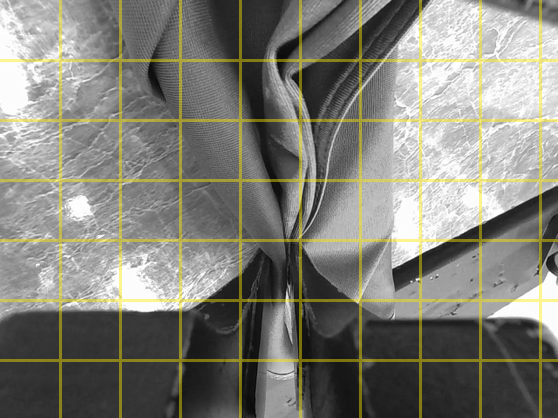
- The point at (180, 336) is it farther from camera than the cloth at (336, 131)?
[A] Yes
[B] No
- B
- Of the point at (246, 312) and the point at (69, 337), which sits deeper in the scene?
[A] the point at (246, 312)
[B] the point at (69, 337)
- A
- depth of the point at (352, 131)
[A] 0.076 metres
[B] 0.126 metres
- B
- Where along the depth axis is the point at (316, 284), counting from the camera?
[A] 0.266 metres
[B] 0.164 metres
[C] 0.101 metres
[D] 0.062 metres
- C
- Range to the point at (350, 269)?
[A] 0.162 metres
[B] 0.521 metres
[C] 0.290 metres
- A
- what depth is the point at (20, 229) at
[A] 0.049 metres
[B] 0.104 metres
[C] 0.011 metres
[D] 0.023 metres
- B
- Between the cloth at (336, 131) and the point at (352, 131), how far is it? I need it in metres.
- 0.014 metres
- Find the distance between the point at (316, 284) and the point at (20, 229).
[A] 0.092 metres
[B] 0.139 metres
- A
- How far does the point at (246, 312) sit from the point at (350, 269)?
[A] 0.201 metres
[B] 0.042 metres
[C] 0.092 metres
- C
